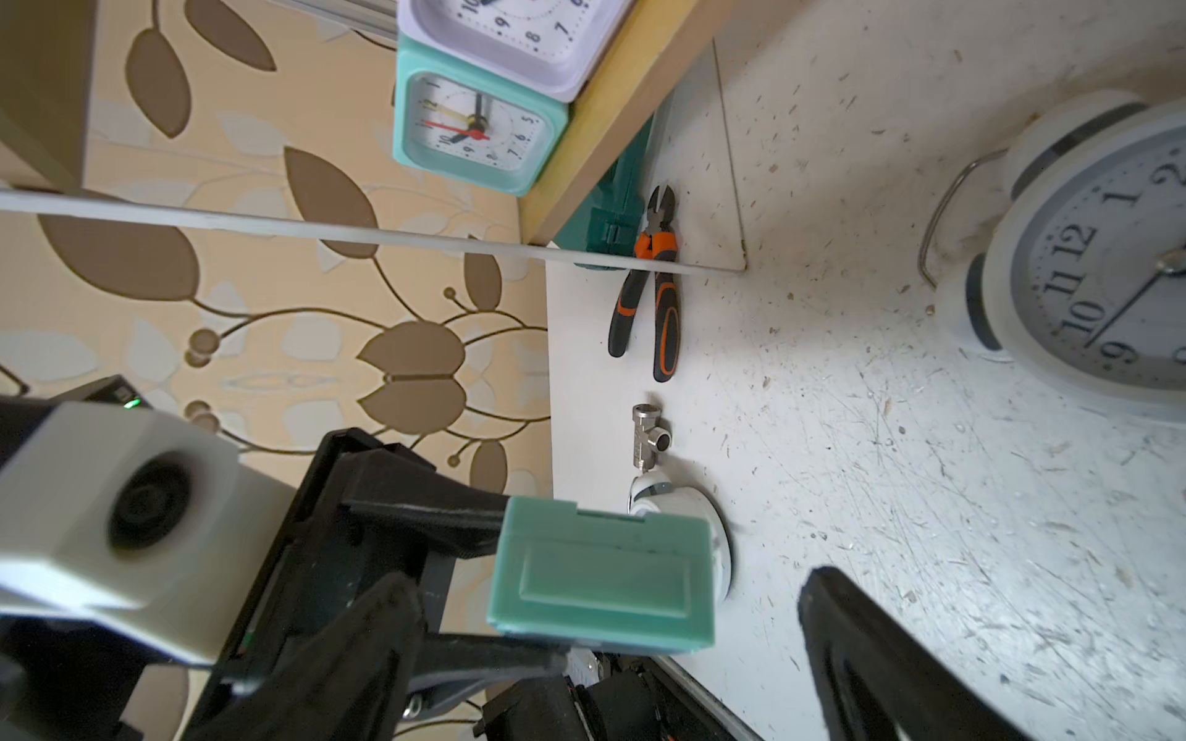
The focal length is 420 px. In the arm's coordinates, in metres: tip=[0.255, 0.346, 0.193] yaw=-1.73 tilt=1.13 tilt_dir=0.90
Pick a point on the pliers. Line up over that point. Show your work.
Pliers: at (656, 245)
Going straight down, the gripper lands at: (673, 578)
Offset right in the picture ≈ -0.202 m
Offset up in the picture ≈ 0.141 m
Picture right, in the arm's axes = (cos(yaw), sin(yaw)) = (cos(-1.73), sin(-1.73)) = (-0.159, -0.987)
Picture up, in the arm's axes = (-sin(yaw), cos(yaw)) = (0.987, -0.159)
Move = offset right × picture right + offset up × picture up = -0.202 × (-0.159, -0.987) + 0.141 × (0.987, -0.159) = (0.171, 0.177) m
Goal = tip + move = (0.255, 0.346) + (0.171, 0.177) = (0.426, 0.523) m
Distance to move = √(0.171² + 0.177²) = 0.246 m
Lined up before moving (within 0.02 m)? 0.246 ≥ 0.02, so no
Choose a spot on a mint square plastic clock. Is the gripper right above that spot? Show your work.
Mint square plastic clock: at (479, 129)
Going straight down, the gripper lands at: (673, 578)
Offset right in the picture ≈ -0.090 m
Offset up in the picture ≈ 0.138 m
Picture right, in the arm's axes = (cos(yaw), sin(yaw)) = (cos(-1.73), sin(-1.73)) = (-0.159, -0.987)
Picture up, in the arm's axes = (-sin(yaw), cos(yaw)) = (0.987, -0.159)
Move = offset right × picture right + offset up × picture up = -0.090 × (-0.159, -0.987) + 0.138 × (0.987, -0.159) = (0.151, 0.067) m
Goal = tip + move = (0.255, 0.346) + (0.151, 0.067) = (0.406, 0.413) m
Distance to move = √(0.151² + 0.067²) = 0.165 m
Lined up (within 0.02 m)? 0.165 ≥ 0.02, so no
